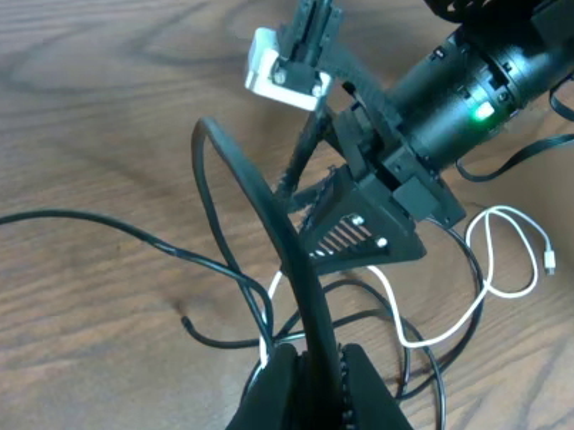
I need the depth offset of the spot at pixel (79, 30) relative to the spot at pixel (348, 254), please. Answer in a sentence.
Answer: The depth offset of the spot at pixel (79, 30) relative to the spot at pixel (348, 254) is 186 millimeters.
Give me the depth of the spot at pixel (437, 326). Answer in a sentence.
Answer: The depth of the spot at pixel (437, 326) is 421 millimeters.
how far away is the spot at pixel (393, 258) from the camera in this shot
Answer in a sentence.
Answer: Relative to the camera, the spot at pixel (393, 258) sits at a depth of 249 millimeters.
